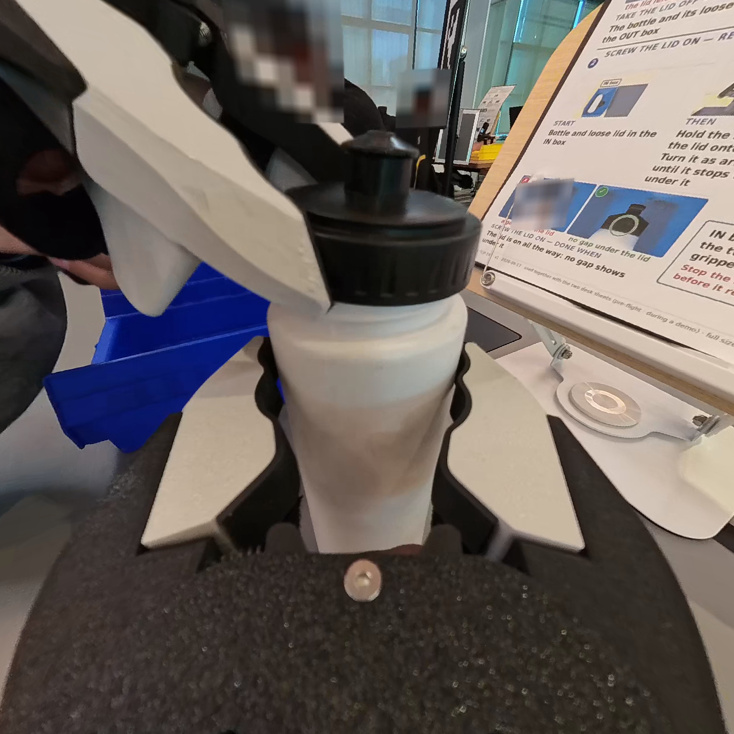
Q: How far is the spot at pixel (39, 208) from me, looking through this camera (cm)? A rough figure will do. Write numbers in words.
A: Eight centimetres.
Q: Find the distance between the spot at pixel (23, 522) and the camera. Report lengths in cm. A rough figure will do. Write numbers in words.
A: Twenty-three centimetres.
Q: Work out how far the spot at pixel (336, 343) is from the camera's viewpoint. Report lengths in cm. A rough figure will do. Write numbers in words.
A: Nine centimetres.
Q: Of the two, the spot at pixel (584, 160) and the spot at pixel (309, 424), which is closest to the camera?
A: The spot at pixel (309, 424).
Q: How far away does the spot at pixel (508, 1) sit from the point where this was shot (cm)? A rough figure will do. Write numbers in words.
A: Four hundred fifty-four centimetres.
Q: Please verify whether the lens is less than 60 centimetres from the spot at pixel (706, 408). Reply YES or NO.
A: YES.
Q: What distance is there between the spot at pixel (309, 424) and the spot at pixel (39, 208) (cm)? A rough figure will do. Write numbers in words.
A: Nine centimetres.
